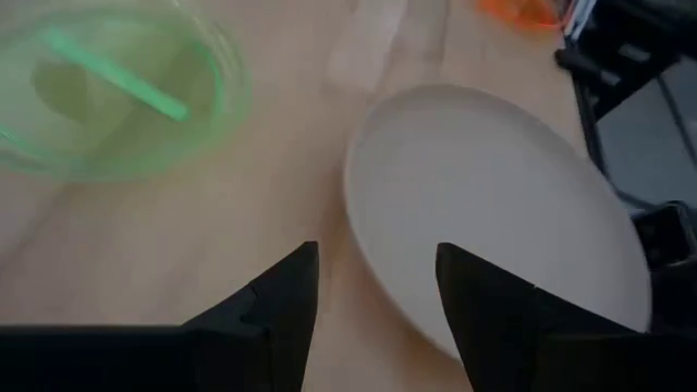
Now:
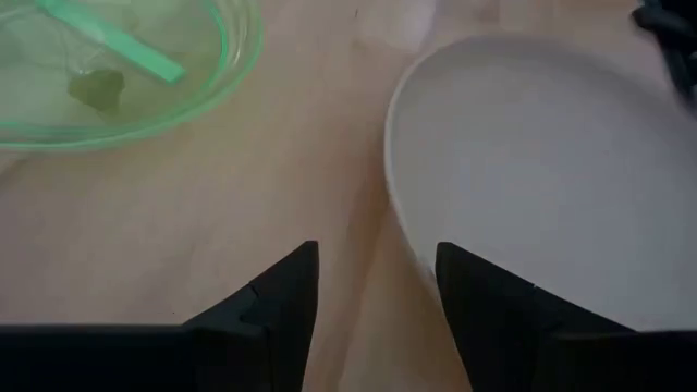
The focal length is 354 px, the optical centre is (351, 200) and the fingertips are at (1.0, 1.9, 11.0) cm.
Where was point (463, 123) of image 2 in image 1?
[407, 153]
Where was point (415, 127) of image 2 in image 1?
[369, 158]
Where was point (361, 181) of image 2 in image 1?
[325, 204]
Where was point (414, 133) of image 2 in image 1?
[368, 163]
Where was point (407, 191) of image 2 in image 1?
[361, 212]
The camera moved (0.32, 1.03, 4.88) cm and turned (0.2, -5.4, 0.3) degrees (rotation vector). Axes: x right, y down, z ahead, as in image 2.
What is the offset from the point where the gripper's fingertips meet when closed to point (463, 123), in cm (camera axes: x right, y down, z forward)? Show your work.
In image 1: (407, 153)
Lens distortion: small
With the camera's turn undone = (407, 153) rotated by (-0.2, 5.4, -0.3) degrees = (442, 153)
Parallax in y = 153 - 123 = 30 px
Pixels from centre = 153 - 200 = -47 px
Depth = (focal length × move down - pixels from centre × move ahead) / parallax = (354 × 1.03 - (-47) × 4.88) / 30 = (364.62 - (-229.36)) / 30 = 593.98 / 30 = 19.8 cm
Right of the camera = (x - centre x) × depth / focal length = (463 - 351) × 19.8 / 354 = 6.3 cm
Down from the camera = (y - centre y) × depth / focal length = (123 - 200) × 19.8 / 354 = -4.3 cm
From the fingertips = (right, down, depth) - fingertips = (6.3, -4.3, 19.8) - (1.0, 1.9, 11.0) = (5.3, -6.2, 8.8) cm
Between the fingers? no
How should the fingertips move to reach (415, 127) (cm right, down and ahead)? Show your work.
In image 1: (369, 158)
Lens distortion: small
With the camera's turn undone = (369, 158) rotated by (-0.2, 5.4, -0.3) degrees = (402, 159)
Parallax in y = 159 - 127 = 32 px
Pixels from centre = 159 - 200 = -41 px
Depth = (focal length × move down - pixels from centre × move ahead) / parallax = (354 × 1.03 - (-41) × 4.88) / 32 = (364.62 - (-200.08)) / 32 = 564.7 / 32 = 17.6 cm
Right of the camera = (x - centre x) × depth / focal length = (415 - 351) × 17.6 / 354 = 3.2 cm
Down from the camera = (y - centre y) × depth / focal length = (127 - 200) × 17.6 / 354 = -3.6 cm
From the fingertips = (right, down, depth) - fingertips = (3.2, -3.6, 17.6) - (1.0, 1.9, 11.0) = (2.2, -5.5, 6.6) cm
Between the fingers? no
